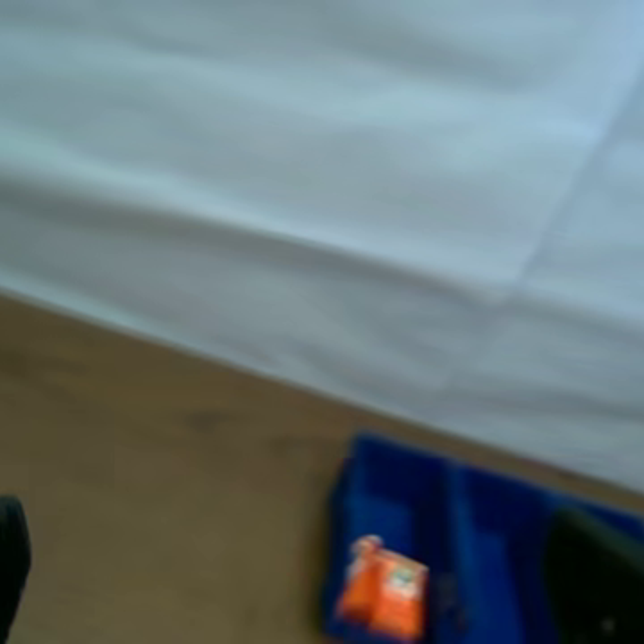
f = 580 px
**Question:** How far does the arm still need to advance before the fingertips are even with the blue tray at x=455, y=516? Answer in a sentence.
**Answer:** The forward distance from the fingertips along the gripper's axis to the blue tray at x=455, y=516 is 30.4 centimetres.

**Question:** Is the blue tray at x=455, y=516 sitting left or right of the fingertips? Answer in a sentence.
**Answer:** Relative to the end effector, the blue tray at x=455, y=516 falls on the right.

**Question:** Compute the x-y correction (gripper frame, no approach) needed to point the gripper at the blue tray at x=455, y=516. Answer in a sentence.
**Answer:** Aligning the claw with the blue tray at x=455, y=516 in the gripper frame takes 13.5 centimetres right and 29.2 centimetres down.

